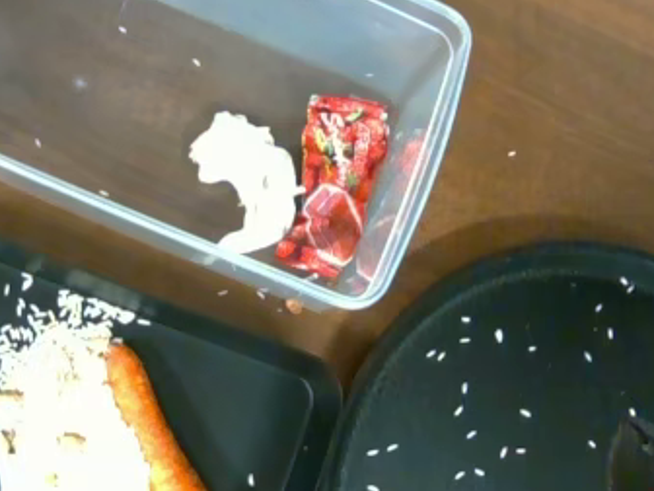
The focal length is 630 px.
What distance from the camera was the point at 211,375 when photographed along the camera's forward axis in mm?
381

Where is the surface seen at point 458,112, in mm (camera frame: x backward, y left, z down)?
(-461, -95, -97)

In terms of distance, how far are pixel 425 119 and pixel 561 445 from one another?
22.5 cm

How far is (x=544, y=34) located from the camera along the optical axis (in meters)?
0.494

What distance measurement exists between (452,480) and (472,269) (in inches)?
5.16

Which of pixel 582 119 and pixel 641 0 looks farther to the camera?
pixel 641 0

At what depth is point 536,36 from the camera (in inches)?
19.35

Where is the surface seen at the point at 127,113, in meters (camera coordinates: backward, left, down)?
(-0.409, 0.131, -0.086)

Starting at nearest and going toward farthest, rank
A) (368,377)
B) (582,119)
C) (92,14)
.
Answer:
(368,377) → (92,14) → (582,119)

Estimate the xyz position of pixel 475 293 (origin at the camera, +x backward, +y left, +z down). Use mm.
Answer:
(-420, -97, 31)

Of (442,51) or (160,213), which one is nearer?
(442,51)

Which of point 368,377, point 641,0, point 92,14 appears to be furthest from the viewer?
point 641,0

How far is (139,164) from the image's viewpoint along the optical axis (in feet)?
1.320

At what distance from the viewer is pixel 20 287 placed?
372mm

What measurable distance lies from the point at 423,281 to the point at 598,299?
4.87 inches

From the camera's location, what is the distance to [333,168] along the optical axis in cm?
41.8

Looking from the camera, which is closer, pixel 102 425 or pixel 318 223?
pixel 102 425

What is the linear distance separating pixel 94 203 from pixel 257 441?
0.173 m

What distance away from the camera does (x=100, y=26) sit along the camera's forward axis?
1.381 feet

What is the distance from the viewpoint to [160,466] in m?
0.344

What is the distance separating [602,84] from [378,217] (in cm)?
24.5

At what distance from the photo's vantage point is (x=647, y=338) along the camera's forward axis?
43.9 centimetres

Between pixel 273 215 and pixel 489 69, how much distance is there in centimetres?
21.0
